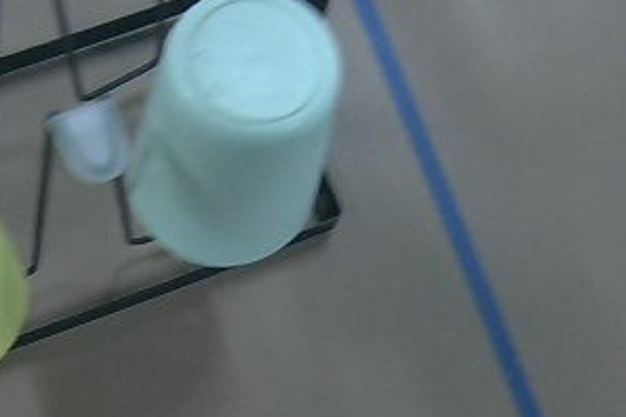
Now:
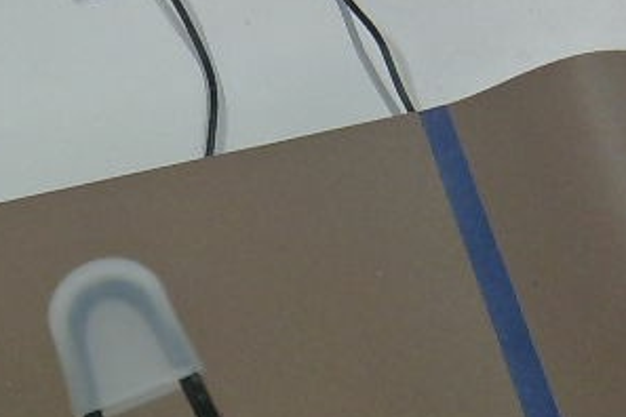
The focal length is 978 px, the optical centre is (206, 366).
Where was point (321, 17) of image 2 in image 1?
out of view
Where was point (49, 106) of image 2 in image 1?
out of view
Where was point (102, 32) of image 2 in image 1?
out of view
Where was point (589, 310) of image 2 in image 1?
out of view
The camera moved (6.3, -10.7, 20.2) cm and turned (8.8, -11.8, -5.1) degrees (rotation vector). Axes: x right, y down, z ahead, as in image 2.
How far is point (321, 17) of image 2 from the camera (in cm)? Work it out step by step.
In image 1: out of view, so can't triangulate
Estimated depth ≈ 50.5 cm
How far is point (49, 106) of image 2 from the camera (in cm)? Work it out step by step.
In image 1: out of view, so can't triangulate
Estimated depth ≈ 49.7 cm
